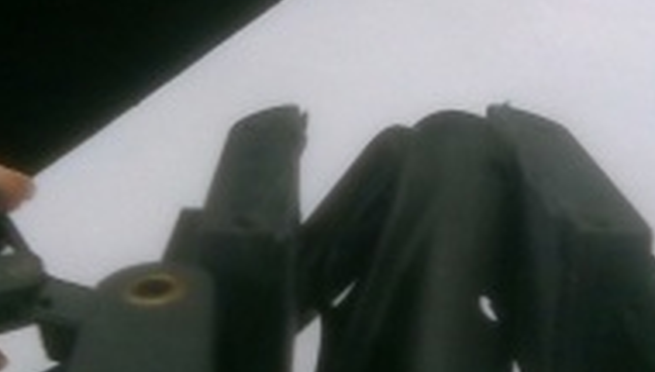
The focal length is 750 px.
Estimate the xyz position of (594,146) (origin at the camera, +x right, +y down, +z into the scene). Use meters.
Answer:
(0.110, -0.017, 0.308)

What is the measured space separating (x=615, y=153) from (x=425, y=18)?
0.167 meters

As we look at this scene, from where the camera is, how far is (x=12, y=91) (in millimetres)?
893

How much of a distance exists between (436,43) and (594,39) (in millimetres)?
87

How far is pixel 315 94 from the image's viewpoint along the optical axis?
41.6 cm

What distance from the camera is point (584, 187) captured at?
8.1cm

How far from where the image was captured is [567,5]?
0.391 meters

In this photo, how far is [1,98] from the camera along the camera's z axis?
2.899 feet

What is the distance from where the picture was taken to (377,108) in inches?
15.16

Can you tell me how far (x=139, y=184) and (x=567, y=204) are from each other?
1.184 ft

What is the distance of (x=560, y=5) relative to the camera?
39.4cm

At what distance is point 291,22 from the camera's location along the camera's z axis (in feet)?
1.621

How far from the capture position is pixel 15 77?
0.895 meters

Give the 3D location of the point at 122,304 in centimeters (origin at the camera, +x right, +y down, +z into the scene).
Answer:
(-1.8, 1.0, 6.6)

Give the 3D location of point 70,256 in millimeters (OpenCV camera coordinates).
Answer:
(-132, 36, 390)
